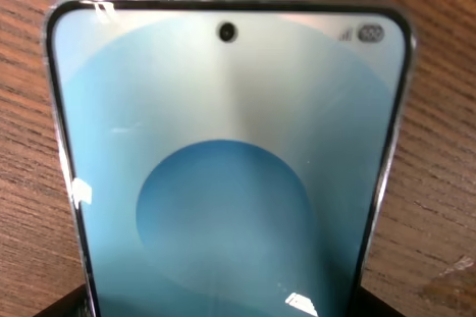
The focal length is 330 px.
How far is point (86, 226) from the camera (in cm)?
7.8
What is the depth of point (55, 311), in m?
0.07
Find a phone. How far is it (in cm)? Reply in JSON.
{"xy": [228, 100], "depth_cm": 6.8}
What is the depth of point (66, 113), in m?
0.07
